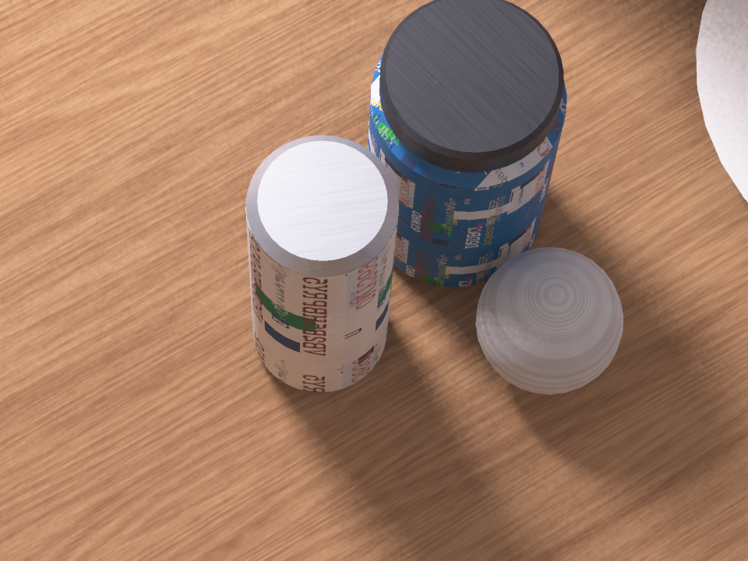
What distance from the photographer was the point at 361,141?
0.984 meters

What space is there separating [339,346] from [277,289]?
0.174 ft

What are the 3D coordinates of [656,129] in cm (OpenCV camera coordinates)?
(11.6, -6.2, 98.9)

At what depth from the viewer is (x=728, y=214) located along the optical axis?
3.203 feet

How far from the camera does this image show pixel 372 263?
2.719 ft

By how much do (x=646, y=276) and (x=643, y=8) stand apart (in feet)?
0.398

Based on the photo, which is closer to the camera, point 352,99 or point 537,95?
point 537,95

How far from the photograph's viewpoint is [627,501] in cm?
93.1

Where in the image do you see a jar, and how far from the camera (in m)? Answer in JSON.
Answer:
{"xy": [467, 135], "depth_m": 0.848}

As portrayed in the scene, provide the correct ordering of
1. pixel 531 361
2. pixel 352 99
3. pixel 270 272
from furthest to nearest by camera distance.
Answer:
pixel 352 99 > pixel 531 361 > pixel 270 272

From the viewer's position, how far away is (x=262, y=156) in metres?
0.980

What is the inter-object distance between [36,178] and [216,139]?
75 mm

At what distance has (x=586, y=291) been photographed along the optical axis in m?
0.904

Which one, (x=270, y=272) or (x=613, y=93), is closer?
(x=270, y=272)

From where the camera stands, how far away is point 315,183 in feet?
2.724

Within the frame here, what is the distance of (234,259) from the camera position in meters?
0.963

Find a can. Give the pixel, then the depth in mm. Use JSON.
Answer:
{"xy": [321, 261], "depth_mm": 820}

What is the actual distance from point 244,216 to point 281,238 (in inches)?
5.89

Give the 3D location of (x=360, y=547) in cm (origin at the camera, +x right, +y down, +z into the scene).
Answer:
(-0.5, 10.2, 92.2)
